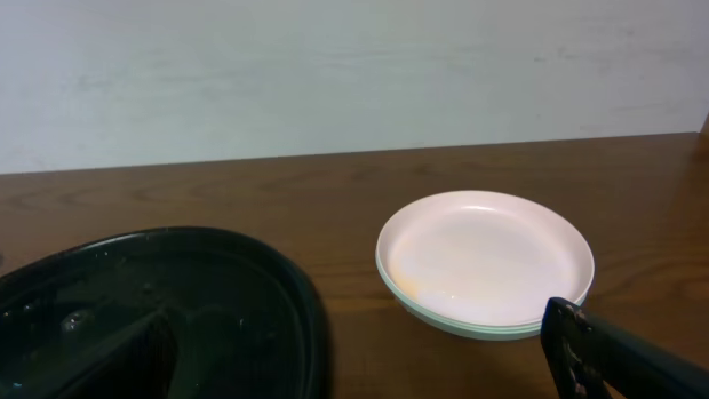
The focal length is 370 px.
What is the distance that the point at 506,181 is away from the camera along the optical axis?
1.652 ft

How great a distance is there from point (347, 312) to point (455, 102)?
0.385 metres

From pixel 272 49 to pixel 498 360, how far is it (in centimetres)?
47.1

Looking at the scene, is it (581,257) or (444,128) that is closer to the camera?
(581,257)

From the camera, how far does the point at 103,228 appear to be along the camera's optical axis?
0.465 m

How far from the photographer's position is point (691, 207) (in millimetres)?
426

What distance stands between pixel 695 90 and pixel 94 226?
0.880 m

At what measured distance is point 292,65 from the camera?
536 millimetres

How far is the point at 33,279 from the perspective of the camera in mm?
359

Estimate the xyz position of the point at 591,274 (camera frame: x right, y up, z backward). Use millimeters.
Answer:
(194, -62, -303)

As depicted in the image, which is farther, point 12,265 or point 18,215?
point 18,215

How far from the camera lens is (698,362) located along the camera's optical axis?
263 millimetres

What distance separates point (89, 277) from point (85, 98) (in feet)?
1.074

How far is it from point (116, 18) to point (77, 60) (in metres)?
0.091

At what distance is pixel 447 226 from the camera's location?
1.331 feet

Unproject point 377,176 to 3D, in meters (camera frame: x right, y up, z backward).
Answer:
(0.034, 0.033, -0.541)

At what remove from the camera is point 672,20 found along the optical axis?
1.684 feet

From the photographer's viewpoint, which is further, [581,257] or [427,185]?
[427,185]

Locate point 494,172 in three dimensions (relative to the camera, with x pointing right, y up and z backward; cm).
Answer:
(19.9, 3.9, -52.8)

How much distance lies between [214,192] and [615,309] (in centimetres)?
48.3

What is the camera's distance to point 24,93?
1.803 feet

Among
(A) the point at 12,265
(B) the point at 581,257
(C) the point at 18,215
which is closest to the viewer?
(B) the point at 581,257

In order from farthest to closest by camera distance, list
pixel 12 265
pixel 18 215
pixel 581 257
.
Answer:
pixel 18 215, pixel 12 265, pixel 581 257
